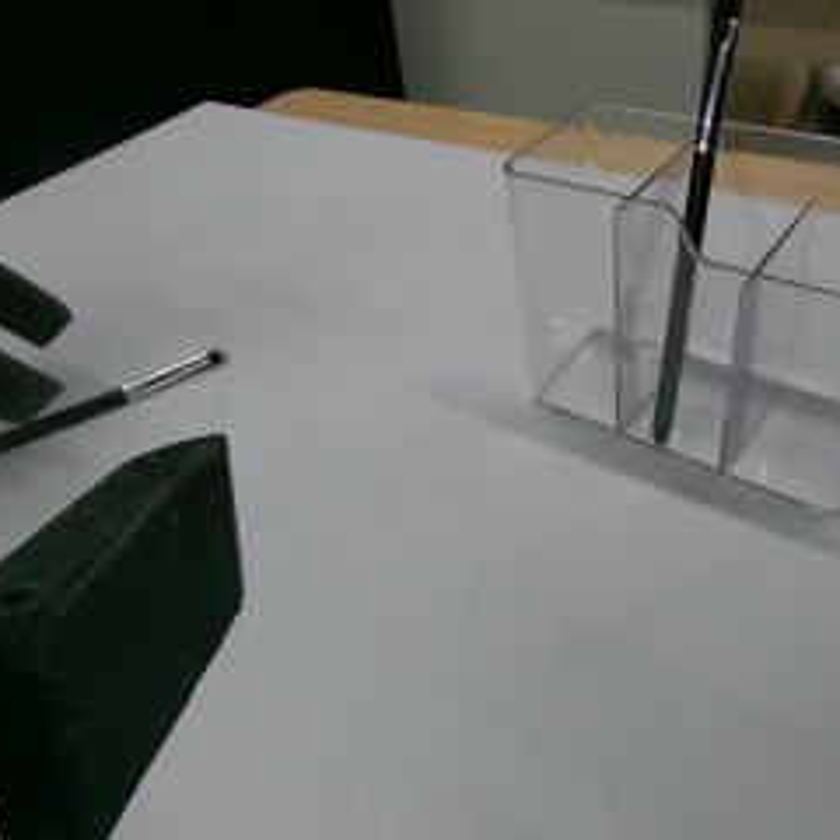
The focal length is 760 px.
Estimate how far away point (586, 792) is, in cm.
19.7
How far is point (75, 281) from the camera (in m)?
0.435
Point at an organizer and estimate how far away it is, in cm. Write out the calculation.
Pixel: (831, 211)
Edge pixels: (646, 443), (753, 128)
Apparent span = √((753 − 646)² + (443 − 128)²) = 333 px
True span ≈ 11.3 cm
Depth = focal length × true span ÷ apparent span = 760 × 11.3 ÷ 333 = 25.8 cm
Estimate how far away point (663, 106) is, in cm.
149.8
